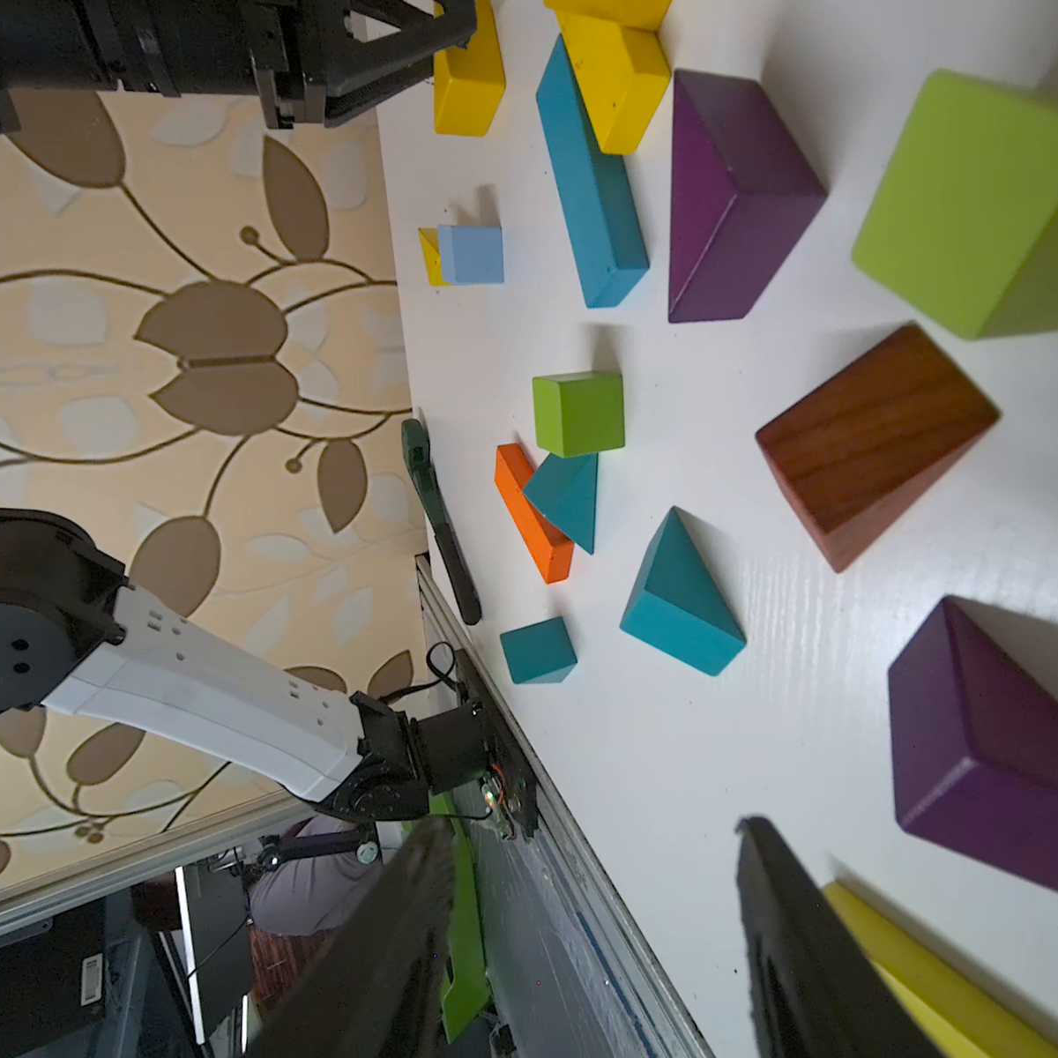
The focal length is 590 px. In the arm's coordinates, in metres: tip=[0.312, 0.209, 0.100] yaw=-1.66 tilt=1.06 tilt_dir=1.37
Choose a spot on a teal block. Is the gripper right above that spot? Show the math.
Teal block: at (562, 490)
Spot straight below the gripper: (911, 691)
Gap right in the picture ~ -0.178 m
Gap up in the picture ~ -0.009 m, ignoring height (the point only appears above the landing spot because of the viewpoint)
Picture right, in the arm's axes = (cos(yaw), sin(yaw)) = (cos(-1.66), sin(-1.66)) = (-0.089, -0.996)
Picture up, in the arm's axes = (-sin(yaw), cos(yaw)) = (0.996, -0.089)
Move = gap right * picture right + gap up * picture up = -0.178 * (-0.089, -0.996) + (-0.009) * (0.996, -0.089) = (0.007, 0.178) m
New position = tip + move = (0.312, 0.209) + (0.007, 0.178) = (0.319, 0.387) m
Distance to move = sqrt(0.007**2 + 0.178**2) = 0.178 m
Lined up (within 0.02 m)? 0.178 >= 0.02, so no
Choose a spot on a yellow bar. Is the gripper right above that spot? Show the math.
Yellow bar: at (620, 63)
Spot straight below the gripper: (911, 691)
Gap right in the picture ~ -0.129 m
Gap up in the picture ~ 0.139 m
Picture right, in the arm's axes = (cos(yaw), sin(yaw)) = (cos(-1.66), sin(-1.66)) = (-0.089, -0.996)
Picture up, in the arm's axes = (-sin(yaw), cos(yaw)) = (0.996, -0.089)
Move = gap right * picture right + gap up * picture up = -0.129 * (-0.089, -0.996) + 0.139 * (0.996, -0.089) = (0.150, 0.116) m
New position = tip + move = (0.312, 0.209) + (0.150, 0.116) = (0.462, 0.325) m
Distance to move = sqrt(0.150**2 + 0.116**2) = 0.190 m
Lined up (within 0.02 m)? 0.190 >= 0.02, so no
